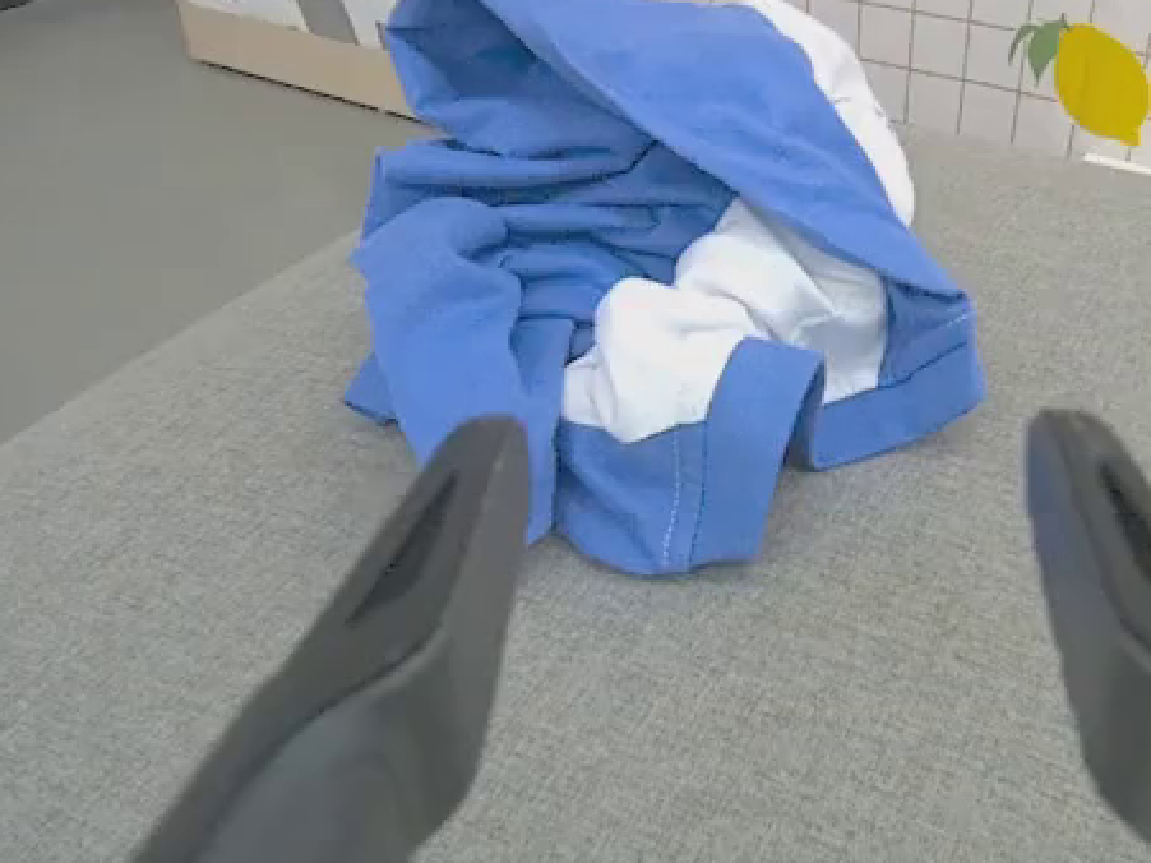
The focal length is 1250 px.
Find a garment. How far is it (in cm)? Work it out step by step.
Location: (623, 325)
Edges: (359, 246), (970, 318)
Size in the image = √((970 − 359)² + (318 − 246)²) = 615 px
Actual size ≈ 16.1 cm
Distance from the camera = focal length × actual size ÷ size in the image = 1250 × 16.1 ÷ 615 = 32.7 cm
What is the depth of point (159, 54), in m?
1.629
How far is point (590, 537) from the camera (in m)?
0.310
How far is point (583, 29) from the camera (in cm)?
34.3
